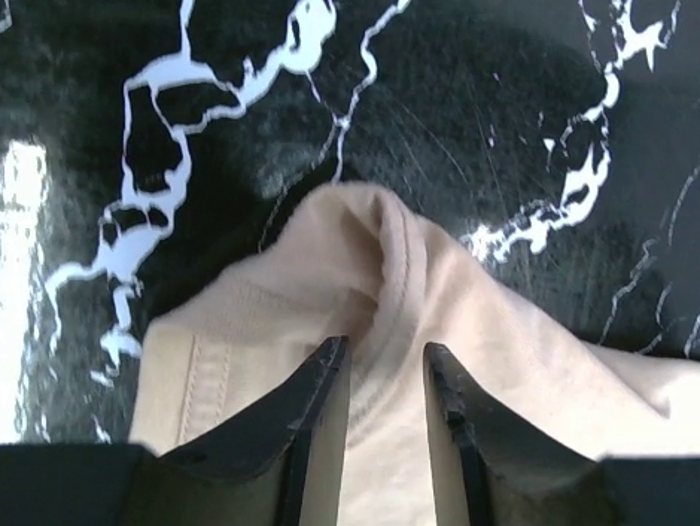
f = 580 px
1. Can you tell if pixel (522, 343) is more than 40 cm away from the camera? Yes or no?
no
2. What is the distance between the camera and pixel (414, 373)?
about 17.5 cm
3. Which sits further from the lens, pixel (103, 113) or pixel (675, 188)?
pixel (675, 188)
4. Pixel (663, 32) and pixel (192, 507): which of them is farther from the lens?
pixel (663, 32)
